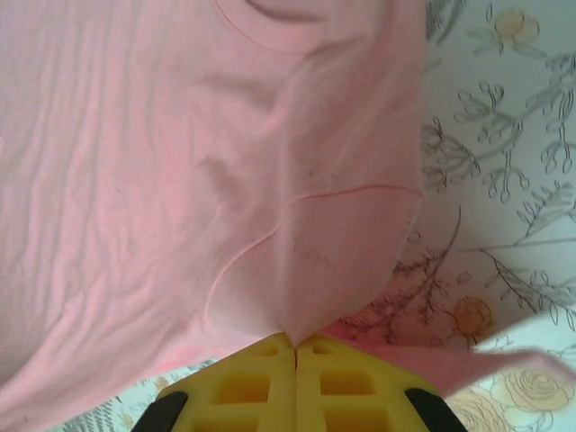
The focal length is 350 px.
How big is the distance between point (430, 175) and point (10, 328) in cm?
50.6

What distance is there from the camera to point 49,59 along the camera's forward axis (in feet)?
1.009

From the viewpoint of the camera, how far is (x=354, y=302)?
0.544 ft

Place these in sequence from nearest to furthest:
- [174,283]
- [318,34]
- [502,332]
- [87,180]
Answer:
1. [502,332]
2. [318,34]
3. [174,283]
4. [87,180]

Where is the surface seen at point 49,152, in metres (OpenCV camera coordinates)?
(-0.228, -0.060, 0.329)

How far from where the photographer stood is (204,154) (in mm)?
237

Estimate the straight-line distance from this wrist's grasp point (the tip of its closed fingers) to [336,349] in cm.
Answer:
1.7

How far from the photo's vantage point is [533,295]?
6.19 inches

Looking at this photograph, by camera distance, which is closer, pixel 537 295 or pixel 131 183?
pixel 537 295

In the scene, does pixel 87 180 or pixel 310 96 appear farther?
pixel 87 180

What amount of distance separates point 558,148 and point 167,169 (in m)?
0.230

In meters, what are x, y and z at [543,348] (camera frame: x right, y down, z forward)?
(0.115, 0.061, 0.158)

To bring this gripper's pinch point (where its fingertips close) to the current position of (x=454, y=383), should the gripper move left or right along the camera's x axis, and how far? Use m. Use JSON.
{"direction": "right", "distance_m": 0.075}

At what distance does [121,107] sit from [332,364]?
0.268 metres

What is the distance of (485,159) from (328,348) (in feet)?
0.411

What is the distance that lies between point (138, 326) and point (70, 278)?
10.0 centimetres

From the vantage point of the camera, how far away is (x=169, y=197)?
0.851 ft

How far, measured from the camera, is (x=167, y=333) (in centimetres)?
28.2

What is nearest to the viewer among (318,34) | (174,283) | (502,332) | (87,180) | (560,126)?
(560,126)

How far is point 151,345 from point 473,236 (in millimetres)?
261

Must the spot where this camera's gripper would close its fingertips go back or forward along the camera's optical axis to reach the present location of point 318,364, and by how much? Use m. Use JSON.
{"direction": "back", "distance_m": 0.019}

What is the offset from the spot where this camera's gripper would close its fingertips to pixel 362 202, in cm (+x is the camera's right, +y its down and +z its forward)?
(3.4, -4.2, 7.8)

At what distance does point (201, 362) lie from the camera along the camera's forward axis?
0.883ft

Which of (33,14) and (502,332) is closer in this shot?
(502,332)

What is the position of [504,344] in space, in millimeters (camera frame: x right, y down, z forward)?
(102, 61, 166)

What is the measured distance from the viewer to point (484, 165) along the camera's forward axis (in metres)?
0.159

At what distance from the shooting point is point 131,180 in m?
0.277
